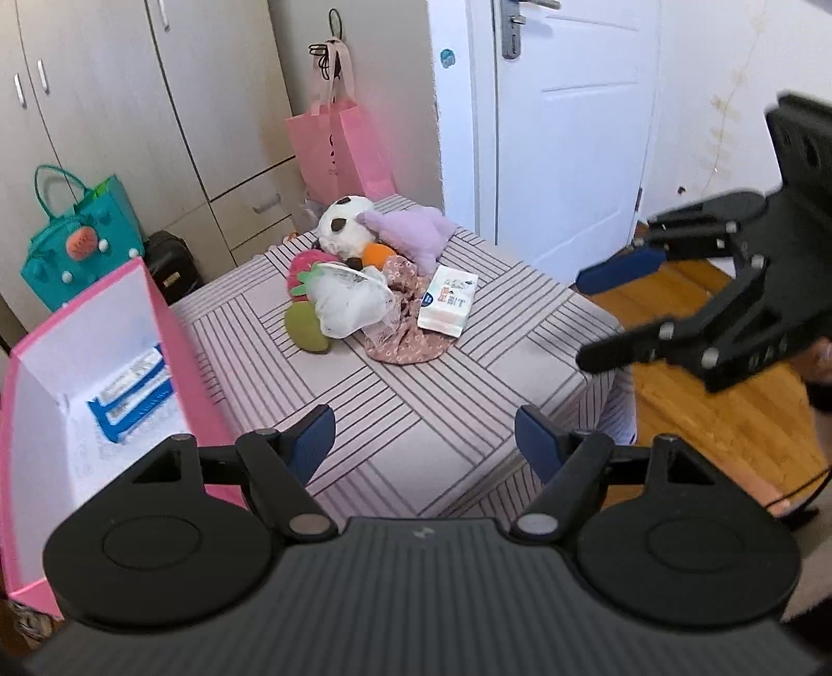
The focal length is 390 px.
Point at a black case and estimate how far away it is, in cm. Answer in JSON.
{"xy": [169, 259], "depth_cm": 78.7}
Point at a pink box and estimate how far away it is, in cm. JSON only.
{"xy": [111, 329], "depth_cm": 32.2}
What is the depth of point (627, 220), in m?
1.334
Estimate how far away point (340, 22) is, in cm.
66.2
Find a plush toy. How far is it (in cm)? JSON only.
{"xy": [342, 235], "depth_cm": 41.2}
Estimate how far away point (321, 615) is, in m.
0.038
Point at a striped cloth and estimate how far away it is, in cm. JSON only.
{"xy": [426, 435], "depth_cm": 28.8}
